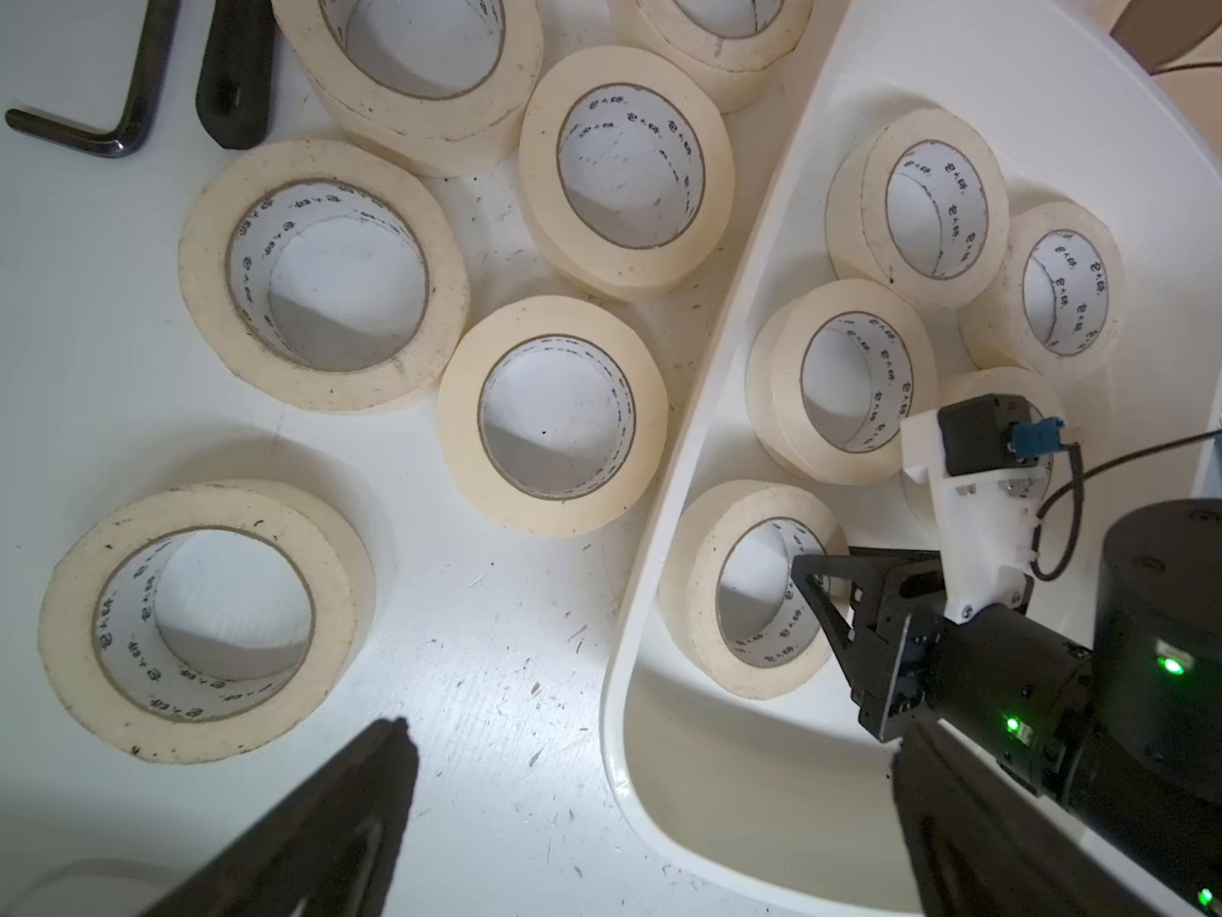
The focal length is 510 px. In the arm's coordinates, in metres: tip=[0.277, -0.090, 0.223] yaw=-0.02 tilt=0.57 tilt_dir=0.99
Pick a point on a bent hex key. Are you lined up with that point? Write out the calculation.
Bent hex key: pixel (82, 135)
Spot straight below the gripper: (539, 550)
Gap right in the picture ≈ -0.201 m
Gap up in the picture ≈ 0.185 m
Picture right, in the arm's axes = (cos(yaw), sin(yaw)) = (cos(-0.02), sin(-0.02)) = (1.000, -0.020)
Picture up, in the arm's axes = (-sin(yaw), cos(yaw)) = (0.020, 1.000)
Move = gap right × picture right + gap up × picture up = -0.201 × (1.000, -0.020) + 0.185 × (0.020, 1.000) = (-0.197, 0.189) m
Target = tip + move = (0.277, -0.090) + (-0.197, 0.189) = (0.080, 0.099) m
Length of the move = √((-0.197)² + 0.189²) = 0.273 m
Lined up (within 0.02 m)? 0.273 ≥ 0.02, so no
